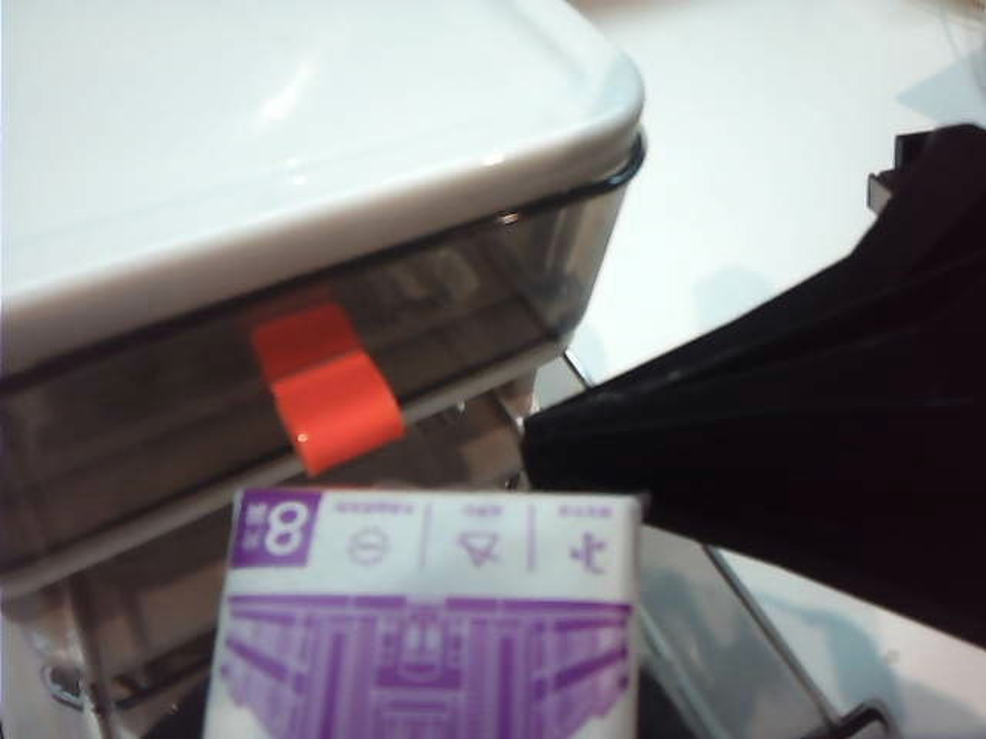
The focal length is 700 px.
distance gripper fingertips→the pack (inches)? approx. 0.9 in
